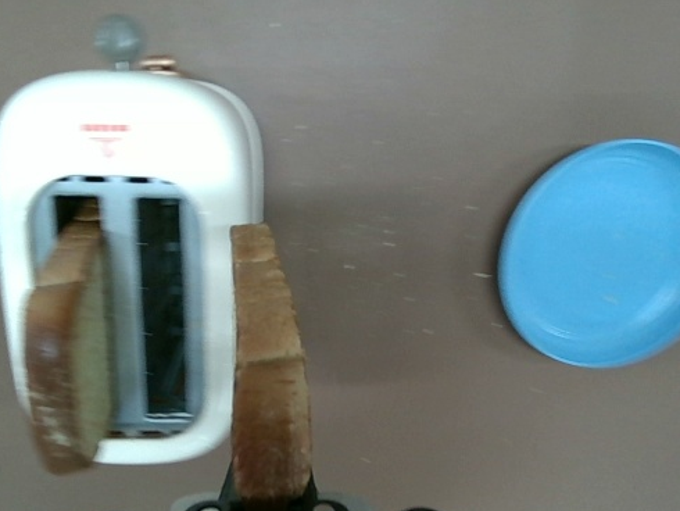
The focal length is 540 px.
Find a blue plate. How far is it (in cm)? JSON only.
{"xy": [618, 240], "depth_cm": 46.3}
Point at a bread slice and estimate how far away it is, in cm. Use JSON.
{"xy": [67, 310], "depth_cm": 22.3}
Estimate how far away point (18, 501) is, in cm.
49.8
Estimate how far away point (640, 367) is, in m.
0.507
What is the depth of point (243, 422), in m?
0.121
